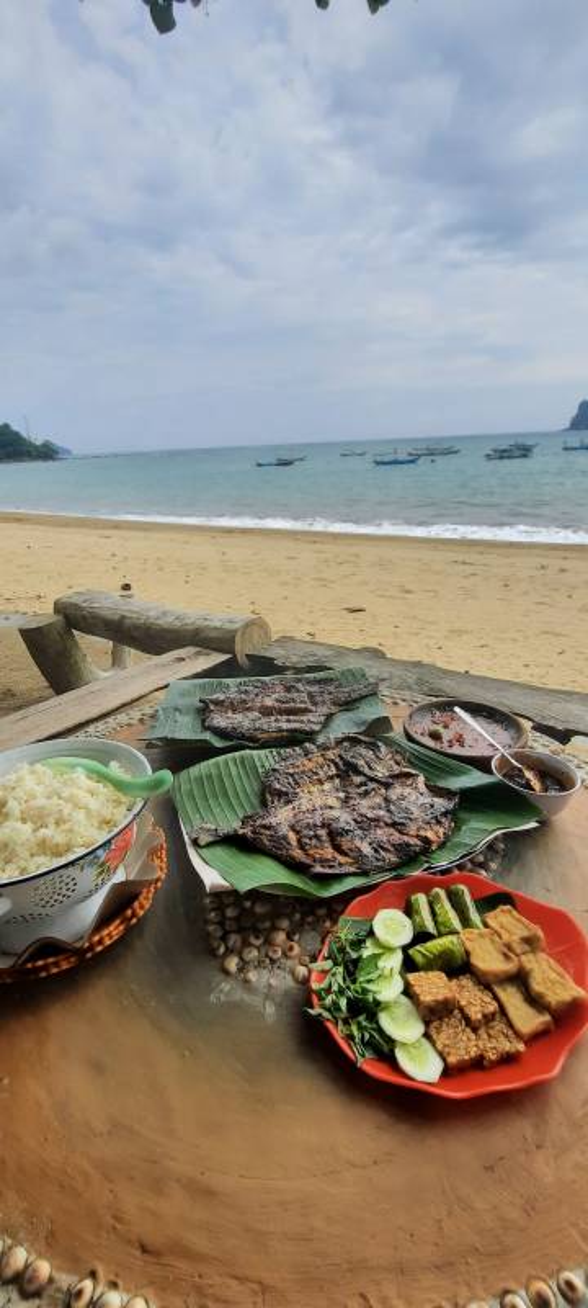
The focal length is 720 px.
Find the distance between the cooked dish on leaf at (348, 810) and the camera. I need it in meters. 0.830 m.
